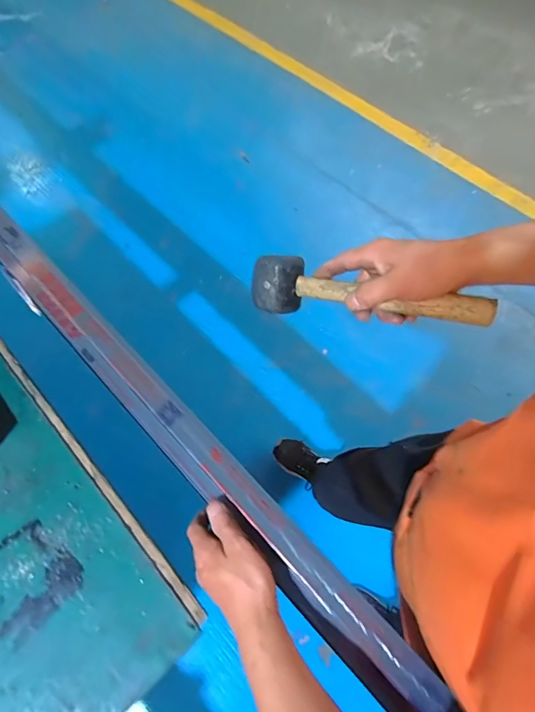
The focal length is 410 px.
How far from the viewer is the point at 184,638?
0.460 m

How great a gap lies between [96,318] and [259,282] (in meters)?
0.211

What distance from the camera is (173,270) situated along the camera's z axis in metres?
1.607

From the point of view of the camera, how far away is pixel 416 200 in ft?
5.654

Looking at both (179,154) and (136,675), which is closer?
(136,675)

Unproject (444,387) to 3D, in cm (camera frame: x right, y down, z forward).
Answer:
(59.1, 10.6, 135.9)

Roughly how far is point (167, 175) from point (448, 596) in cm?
188.0

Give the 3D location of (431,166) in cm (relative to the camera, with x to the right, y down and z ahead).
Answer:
(73.1, -84.8, 182.6)

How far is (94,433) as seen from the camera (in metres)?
0.895

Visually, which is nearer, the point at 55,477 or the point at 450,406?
the point at 55,477

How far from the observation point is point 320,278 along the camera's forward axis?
0.461m

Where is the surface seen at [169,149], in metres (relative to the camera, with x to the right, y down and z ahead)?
(-0.422, -0.893, 1.770)

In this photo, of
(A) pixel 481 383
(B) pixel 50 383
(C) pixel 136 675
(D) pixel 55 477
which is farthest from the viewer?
(A) pixel 481 383

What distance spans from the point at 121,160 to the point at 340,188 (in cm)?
96.0

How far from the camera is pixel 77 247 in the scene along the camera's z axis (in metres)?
1.540

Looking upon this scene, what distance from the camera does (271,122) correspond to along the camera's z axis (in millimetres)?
1882

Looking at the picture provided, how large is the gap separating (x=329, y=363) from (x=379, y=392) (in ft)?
0.648

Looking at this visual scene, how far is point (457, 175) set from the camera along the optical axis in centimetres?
181.9

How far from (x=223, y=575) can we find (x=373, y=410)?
1.079m

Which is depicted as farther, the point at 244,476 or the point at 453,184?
the point at 453,184

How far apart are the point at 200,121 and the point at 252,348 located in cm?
110.8

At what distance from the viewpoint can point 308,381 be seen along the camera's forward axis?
140.9 cm

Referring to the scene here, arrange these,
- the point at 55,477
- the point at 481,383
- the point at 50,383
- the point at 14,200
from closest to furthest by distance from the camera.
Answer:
the point at 55,477
the point at 50,383
the point at 481,383
the point at 14,200
